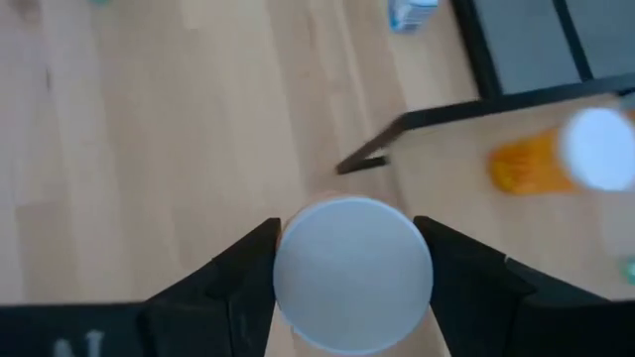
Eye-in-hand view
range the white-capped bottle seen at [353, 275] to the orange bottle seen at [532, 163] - 159 millimeters
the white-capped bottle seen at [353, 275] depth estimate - 90 millimeters
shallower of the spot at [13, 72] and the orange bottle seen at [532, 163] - the orange bottle seen at [532, 163]
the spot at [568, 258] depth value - 227 millimeters
